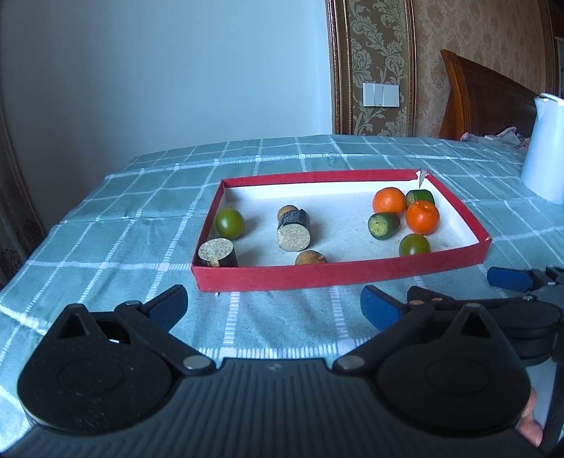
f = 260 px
Input: how far is the checked tablecloth at pixel (123, 211) from the surface at (269, 55) in real life
Output: They're about 69.3 centimetres apart.
Input: Estimate how far from the lens the checked tablecloth at pixel (123, 211) is.
Output: Around 38.5 centimetres.
Input: Tell me the distance from the viewpoint to the surface at (345, 29).
Output: The depth is 67.6 centimetres.
